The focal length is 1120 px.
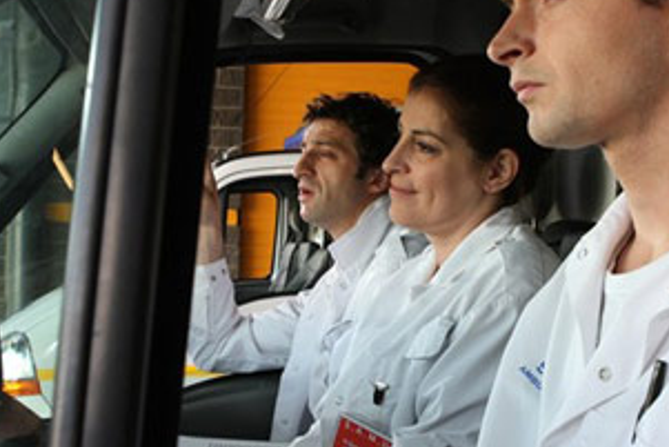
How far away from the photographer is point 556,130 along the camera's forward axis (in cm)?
135

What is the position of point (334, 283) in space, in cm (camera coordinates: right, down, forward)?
(0, 17, 323)

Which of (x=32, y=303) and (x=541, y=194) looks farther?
(x=541, y=194)

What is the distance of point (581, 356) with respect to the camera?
138cm

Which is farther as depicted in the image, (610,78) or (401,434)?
(401,434)

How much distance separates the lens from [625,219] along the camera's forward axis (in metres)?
1.48

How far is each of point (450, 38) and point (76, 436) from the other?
9.00 ft

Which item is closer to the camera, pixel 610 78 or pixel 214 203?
pixel 610 78

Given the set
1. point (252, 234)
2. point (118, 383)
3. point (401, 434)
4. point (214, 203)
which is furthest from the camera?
point (252, 234)

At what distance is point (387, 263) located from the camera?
2.95 m

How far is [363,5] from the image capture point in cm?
330

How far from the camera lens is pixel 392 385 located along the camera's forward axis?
2.27 metres

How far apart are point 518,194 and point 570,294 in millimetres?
1064

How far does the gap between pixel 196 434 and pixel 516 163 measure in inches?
51.9

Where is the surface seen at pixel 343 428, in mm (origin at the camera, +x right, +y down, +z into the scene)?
(19, 422, 2304)

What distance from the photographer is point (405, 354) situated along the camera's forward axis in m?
2.23

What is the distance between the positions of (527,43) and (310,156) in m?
2.04

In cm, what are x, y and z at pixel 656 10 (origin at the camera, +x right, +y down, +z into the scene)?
(39, -26, 133)

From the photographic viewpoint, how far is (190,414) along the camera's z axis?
3.23m

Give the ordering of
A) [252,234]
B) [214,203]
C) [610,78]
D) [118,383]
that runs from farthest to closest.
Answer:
[252,234]
[214,203]
[610,78]
[118,383]

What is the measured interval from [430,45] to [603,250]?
6.58 feet

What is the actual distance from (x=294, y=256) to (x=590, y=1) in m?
3.69

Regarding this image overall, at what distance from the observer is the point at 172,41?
635 mm
